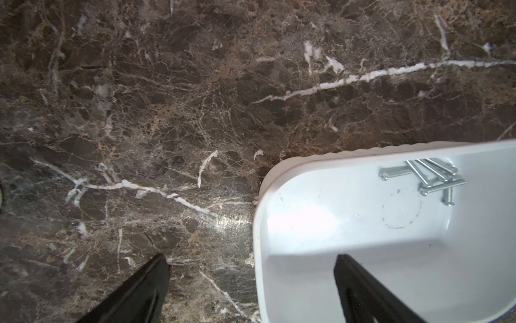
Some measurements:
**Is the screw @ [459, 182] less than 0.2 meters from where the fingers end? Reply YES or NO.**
NO.

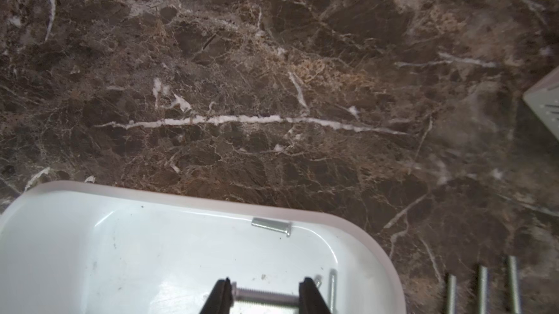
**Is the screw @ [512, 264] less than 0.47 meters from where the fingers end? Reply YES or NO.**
YES.

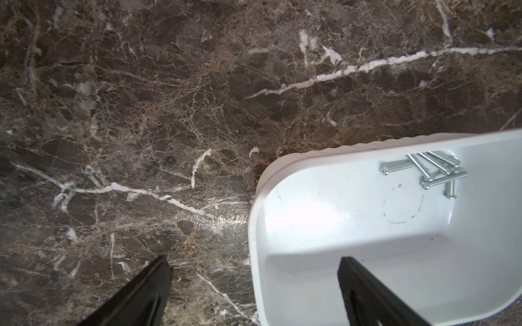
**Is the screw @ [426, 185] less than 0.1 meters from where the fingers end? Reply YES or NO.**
NO.

